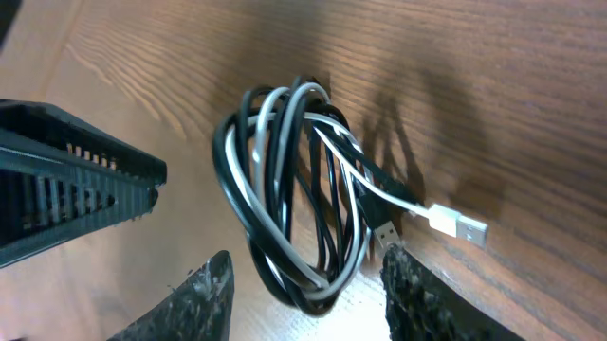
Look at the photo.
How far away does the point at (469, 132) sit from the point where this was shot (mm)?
Estimated at 174 mm.
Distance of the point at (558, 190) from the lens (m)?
0.147 m or so.
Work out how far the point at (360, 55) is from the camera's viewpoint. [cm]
It's 22.4 cm away.
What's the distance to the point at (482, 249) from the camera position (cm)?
I'd estimate 15.9 cm.
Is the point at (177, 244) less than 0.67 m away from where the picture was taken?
Yes
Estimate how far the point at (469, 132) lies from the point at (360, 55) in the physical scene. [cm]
Roughly 9.5 cm.
